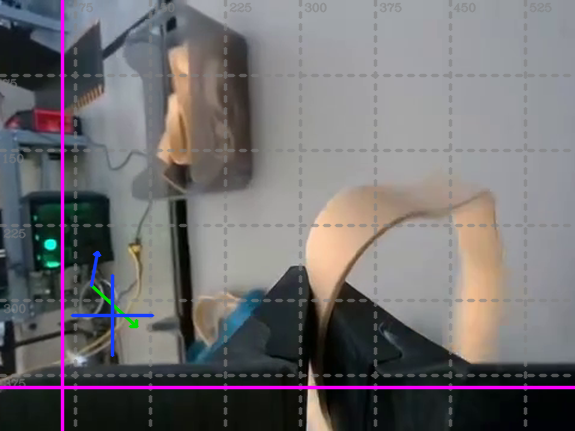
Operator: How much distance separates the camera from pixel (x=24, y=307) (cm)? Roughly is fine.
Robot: 252 centimeters
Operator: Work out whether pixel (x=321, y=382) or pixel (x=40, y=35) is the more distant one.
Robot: pixel (x=40, y=35)
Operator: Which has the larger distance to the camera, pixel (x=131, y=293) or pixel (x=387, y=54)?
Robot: pixel (x=131, y=293)
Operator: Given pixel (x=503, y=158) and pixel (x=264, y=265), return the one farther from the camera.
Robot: pixel (x=264, y=265)
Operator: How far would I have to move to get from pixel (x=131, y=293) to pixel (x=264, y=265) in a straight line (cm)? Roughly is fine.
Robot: 234 centimeters
